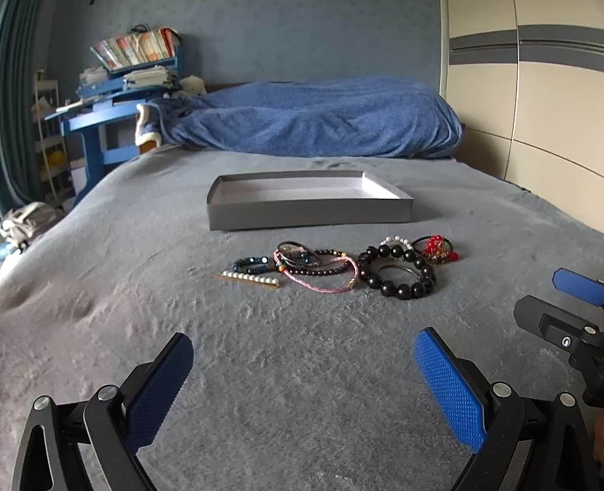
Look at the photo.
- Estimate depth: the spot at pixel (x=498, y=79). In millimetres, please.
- Looks like 1136 mm.
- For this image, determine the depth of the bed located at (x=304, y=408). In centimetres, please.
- About 13.3 cm.
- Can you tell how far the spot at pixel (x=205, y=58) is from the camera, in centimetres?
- Somewhere near 144.0 cm.
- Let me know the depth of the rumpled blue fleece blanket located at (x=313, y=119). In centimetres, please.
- I'd estimate 100.3 cm.
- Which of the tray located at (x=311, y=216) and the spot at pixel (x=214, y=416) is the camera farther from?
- The tray located at (x=311, y=216), I'd say.
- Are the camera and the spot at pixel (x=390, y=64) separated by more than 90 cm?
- Yes.
